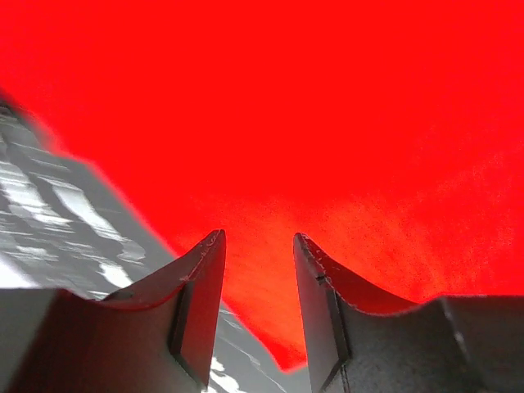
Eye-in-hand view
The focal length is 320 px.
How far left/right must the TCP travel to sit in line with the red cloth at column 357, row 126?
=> 4.6 cm right
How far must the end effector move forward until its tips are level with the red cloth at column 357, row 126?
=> about 4.2 cm
